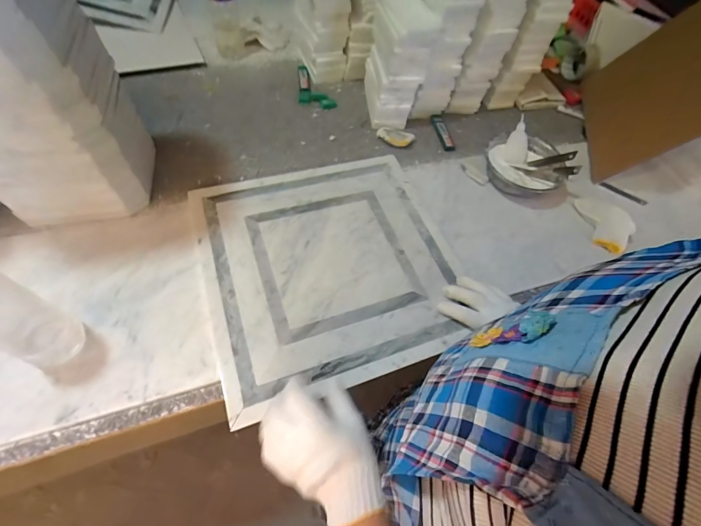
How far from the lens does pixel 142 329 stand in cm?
45.7

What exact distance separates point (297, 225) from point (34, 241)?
0.406 m

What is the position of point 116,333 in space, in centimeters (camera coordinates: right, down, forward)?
(-31.9, 9.6, 45.0)

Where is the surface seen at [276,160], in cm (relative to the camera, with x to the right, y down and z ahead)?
(-15.4, -21.2, 68.3)

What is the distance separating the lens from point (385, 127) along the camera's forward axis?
2.534 ft

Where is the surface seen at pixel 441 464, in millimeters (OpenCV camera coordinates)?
(53, 117, 193)

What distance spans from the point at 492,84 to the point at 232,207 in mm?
667

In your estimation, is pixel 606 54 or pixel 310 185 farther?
pixel 606 54

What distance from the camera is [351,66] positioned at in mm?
853

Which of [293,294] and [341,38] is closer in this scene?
[293,294]

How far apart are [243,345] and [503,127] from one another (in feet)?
2.529

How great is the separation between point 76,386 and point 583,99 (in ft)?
3.859

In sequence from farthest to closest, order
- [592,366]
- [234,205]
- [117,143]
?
[234,205] → [117,143] → [592,366]

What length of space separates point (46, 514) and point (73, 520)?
0.246 feet

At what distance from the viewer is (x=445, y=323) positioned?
0.499 metres

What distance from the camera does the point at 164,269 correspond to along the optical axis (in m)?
0.511

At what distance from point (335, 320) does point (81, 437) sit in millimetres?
338

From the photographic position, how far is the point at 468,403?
0.199m

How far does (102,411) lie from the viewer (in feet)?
1.318

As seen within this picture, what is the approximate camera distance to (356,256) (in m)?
0.550

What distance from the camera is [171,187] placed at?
0.610 meters

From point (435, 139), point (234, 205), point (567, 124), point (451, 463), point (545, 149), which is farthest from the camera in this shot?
point (567, 124)

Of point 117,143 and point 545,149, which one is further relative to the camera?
point 545,149
